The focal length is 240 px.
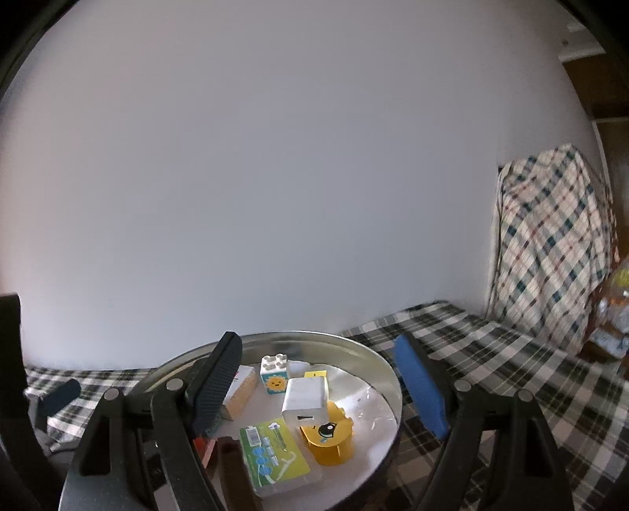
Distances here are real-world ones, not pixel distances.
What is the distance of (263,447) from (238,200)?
0.313 meters

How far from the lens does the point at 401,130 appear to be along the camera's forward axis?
0.372 meters

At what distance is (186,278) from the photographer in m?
0.333

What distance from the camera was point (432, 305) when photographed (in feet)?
1.432

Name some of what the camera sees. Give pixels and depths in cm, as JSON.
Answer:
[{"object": "sun-printed brick", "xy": [275, 374], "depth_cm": 24.6}, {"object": "green floss pack", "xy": [275, 456], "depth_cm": 13.8}, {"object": "white charger", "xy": [306, 399], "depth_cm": 17.3}, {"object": "yellow toy", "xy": [328, 436], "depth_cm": 15.1}, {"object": "round metal tin", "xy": [374, 357], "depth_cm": 21.4}]

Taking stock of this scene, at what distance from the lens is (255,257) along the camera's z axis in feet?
1.161

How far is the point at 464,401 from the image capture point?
0.061 m

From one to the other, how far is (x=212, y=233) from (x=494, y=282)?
0.614 m

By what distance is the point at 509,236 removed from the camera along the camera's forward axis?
43.1 cm

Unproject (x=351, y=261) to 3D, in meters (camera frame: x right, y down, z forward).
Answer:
(0.057, -0.014, 0.391)

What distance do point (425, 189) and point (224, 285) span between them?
1.282 ft

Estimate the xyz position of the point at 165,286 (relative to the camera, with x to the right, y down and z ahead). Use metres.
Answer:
(-0.237, 0.024, 0.326)

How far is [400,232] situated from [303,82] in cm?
31.4

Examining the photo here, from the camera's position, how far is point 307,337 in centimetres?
28.6

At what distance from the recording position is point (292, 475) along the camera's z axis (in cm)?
12.0

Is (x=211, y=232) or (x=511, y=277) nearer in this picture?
(x=211, y=232)

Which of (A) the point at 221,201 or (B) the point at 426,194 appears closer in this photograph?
(A) the point at 221,201

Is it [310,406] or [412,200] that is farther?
[412,200]
